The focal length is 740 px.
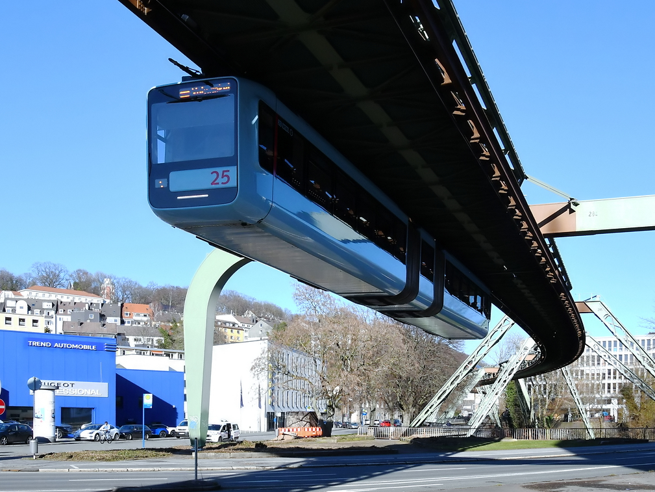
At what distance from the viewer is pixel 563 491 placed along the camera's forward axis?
58.8ft

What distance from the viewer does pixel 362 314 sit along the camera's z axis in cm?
5581

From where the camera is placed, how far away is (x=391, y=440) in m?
47.8

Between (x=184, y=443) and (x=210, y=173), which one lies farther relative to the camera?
(x=184, y=443)

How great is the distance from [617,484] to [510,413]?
52818 millimetres

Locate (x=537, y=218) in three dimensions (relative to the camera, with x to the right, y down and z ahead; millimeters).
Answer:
(6845, -909, 24091)

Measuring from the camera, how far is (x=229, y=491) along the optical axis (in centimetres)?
1873

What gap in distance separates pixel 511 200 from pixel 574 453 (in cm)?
2344

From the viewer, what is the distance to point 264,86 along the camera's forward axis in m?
13.0

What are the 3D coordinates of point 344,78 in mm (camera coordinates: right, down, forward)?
(297, -2947, 13057)

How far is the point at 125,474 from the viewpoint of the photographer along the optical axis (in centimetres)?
2486

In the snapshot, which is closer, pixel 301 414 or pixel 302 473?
pixel 302 473

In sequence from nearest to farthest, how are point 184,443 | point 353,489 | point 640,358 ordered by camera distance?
point 353,489 < point 184,443 < point 640,358

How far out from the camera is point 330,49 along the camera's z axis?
12073 mm

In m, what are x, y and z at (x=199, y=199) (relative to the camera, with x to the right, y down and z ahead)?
(-2.09, -0.76, 12.22)

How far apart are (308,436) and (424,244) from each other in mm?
30383

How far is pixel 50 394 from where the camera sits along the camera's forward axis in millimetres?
42388

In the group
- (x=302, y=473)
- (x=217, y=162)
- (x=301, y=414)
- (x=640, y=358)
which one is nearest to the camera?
(x=217, y=162)

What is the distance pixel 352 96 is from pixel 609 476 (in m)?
15.1

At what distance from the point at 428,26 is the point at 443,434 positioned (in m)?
41.1

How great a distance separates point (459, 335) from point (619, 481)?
35.4 ft

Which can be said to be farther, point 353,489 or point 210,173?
point 353,489

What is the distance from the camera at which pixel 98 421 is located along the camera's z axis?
208 feet
